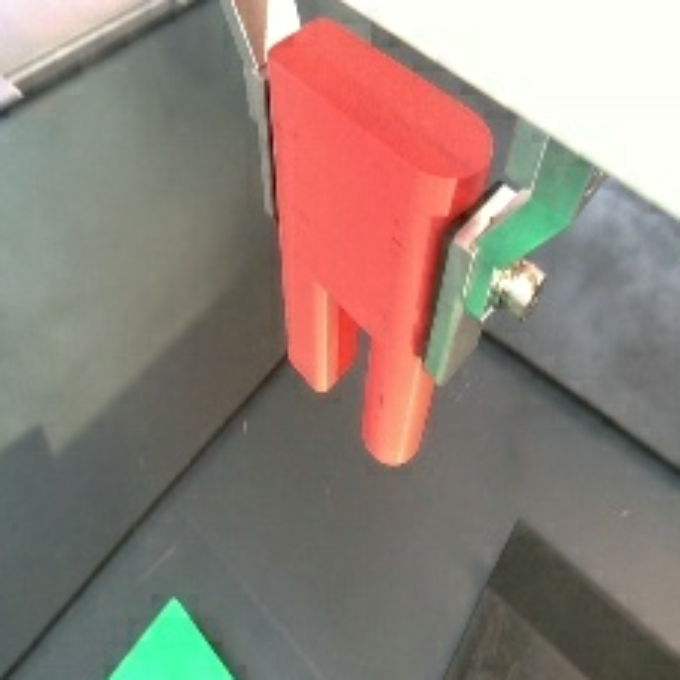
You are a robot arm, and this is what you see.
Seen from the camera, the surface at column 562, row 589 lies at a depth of 0.284 m.
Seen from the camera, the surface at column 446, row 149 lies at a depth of 0.109 m.
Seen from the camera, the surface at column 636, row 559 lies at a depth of 0.322 m.
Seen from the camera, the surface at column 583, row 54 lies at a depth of 0.067 m.
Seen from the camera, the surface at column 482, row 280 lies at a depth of 0.106 m.
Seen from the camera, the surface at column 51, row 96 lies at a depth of 0.301 m.
